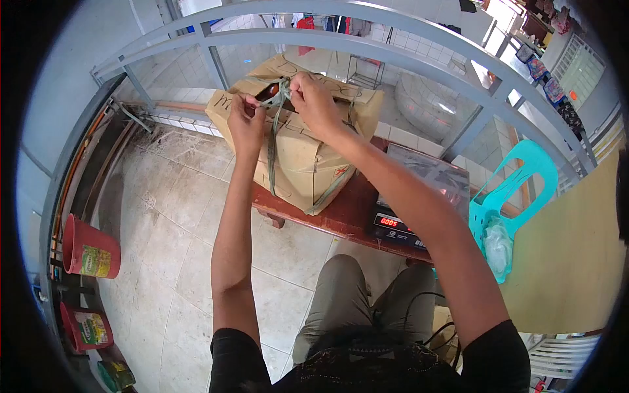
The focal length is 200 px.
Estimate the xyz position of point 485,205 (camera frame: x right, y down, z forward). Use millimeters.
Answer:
(757, 59, 716)

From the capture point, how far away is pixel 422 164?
615 millimetres

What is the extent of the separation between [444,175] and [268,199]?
0.62 metres

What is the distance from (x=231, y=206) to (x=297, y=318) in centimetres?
87.3

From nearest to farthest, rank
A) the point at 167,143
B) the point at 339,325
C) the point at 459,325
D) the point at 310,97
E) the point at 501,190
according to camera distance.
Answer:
the point at 459,325
the point at 310,97
the point at 339,325
the point at 501,190
the point at 167,143

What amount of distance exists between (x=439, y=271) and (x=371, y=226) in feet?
1.42

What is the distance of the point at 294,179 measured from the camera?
0.46 meters

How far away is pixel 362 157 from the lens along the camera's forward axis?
11.25 inches

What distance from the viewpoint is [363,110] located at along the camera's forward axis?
0.43 meters

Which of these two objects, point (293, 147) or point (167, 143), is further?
point (167, 143)

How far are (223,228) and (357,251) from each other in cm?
85.2

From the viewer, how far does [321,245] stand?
103.1 centimetres

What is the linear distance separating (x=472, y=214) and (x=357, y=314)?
0.66 m

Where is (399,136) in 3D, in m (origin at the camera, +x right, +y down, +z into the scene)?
(0.489, -0.363, 1.199)

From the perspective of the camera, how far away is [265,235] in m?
1.05

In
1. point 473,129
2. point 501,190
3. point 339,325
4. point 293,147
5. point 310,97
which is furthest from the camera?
point 473,129

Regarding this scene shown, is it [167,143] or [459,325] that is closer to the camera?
[459,325]

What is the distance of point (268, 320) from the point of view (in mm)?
880

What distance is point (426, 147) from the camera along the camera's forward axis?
119.5 cm

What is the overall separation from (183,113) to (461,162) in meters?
2.15

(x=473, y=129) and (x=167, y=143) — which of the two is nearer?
(x=167, y=143)

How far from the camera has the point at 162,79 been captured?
159.7cm

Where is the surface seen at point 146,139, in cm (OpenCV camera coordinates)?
(-177.1, -53.6, 137.7)
